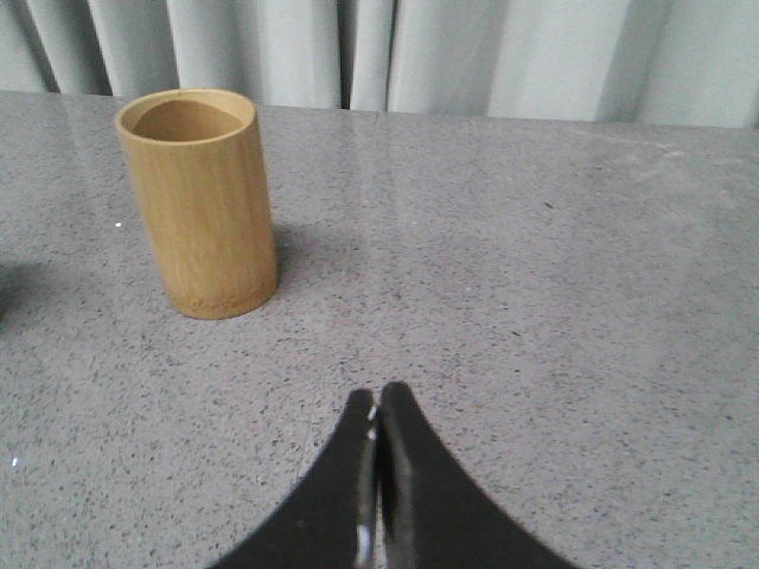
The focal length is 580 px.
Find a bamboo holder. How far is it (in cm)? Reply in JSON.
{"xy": [217, 200], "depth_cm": 32.9}
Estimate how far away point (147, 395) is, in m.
0.34
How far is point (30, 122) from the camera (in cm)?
62.5
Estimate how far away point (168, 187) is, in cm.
31.9
